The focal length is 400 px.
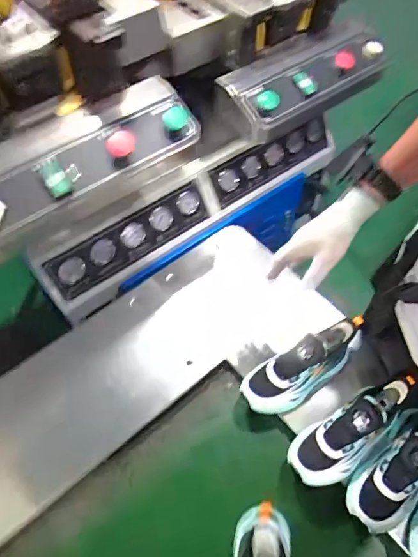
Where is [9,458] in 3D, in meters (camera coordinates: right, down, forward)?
(-0.353, 0.320, 0.709)

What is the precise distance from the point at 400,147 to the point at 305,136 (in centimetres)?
67.6

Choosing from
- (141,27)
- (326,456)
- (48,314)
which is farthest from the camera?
(48,314)

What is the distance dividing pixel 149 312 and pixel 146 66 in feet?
1.664

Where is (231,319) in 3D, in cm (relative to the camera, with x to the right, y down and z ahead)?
(4.8, 8.7, 84.5)

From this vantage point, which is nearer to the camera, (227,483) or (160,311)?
(227,483)

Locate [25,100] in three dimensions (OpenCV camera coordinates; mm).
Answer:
(-333, -322, 724)

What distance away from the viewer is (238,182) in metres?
1.083

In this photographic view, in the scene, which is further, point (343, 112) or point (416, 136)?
point (343, 112)

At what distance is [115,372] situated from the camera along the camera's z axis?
2.591ft

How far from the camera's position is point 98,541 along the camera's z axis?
0.629 metres

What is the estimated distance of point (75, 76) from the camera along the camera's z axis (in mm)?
716

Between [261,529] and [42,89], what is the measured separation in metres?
0.779

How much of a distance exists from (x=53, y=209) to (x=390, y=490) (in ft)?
2.180

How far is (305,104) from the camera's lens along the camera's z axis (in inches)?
34.88

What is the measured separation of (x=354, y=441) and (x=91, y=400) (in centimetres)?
47.5

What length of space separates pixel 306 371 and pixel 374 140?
0.890m

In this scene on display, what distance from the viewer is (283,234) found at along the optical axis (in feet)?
4.401

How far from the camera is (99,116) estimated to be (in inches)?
27.63

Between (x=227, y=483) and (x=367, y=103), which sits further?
(x=367, y=103)

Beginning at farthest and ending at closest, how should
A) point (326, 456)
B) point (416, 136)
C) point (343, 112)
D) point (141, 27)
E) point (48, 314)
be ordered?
1. point (48, 314)
2. point (343, 112)
3. point (141, 27)
4. point (326, 456)
5. point (416, 136)

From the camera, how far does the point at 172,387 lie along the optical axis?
31.74 inches

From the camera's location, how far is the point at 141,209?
3.183ft
